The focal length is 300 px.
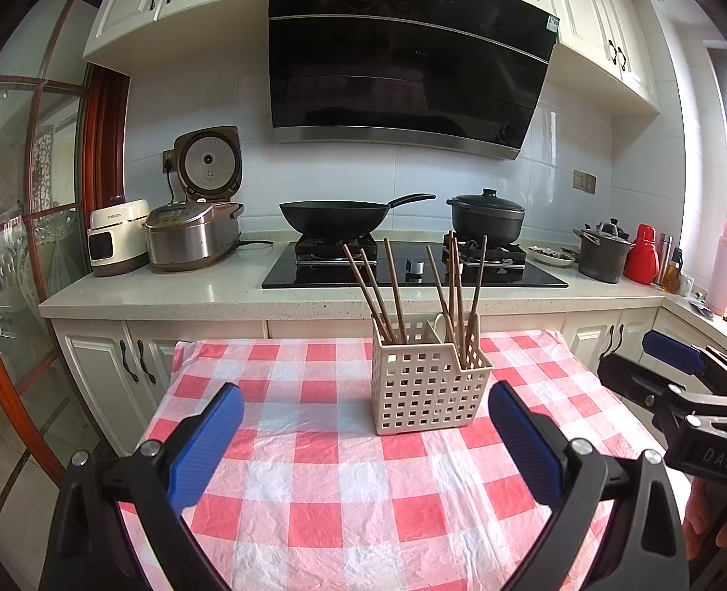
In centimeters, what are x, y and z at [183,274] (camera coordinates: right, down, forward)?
(-49.8, -6.1, 71.3)

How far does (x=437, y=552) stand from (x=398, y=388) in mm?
199

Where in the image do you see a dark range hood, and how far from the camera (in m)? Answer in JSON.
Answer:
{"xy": [406, 67], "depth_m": 0.709}

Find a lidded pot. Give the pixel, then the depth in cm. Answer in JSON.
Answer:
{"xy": [485, 216], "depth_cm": 76.1}

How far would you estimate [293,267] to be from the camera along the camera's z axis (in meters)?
0.73

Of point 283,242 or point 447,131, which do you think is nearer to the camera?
point 447,131

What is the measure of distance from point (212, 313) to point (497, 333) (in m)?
0.63

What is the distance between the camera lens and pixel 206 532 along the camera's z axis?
0.21 meters

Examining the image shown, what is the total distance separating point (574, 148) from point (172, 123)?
1.80 meters

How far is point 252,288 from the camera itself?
0.62m

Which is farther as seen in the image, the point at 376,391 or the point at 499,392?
the point at 376,391

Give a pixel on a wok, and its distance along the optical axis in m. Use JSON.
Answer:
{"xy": [333, 216], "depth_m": 0.707}

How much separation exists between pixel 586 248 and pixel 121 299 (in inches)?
55.07

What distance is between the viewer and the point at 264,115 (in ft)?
3.01

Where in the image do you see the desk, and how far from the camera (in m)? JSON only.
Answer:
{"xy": [319, 491], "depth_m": 0.285}

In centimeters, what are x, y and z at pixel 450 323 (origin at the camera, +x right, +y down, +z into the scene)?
(11.7, 3.8, 38.9)

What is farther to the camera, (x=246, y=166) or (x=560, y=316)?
(x=246, y=166)

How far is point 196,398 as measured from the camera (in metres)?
0.41

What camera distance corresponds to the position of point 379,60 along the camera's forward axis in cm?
69.1

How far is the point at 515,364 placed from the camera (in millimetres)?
526

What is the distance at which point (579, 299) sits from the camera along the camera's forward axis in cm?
62.5
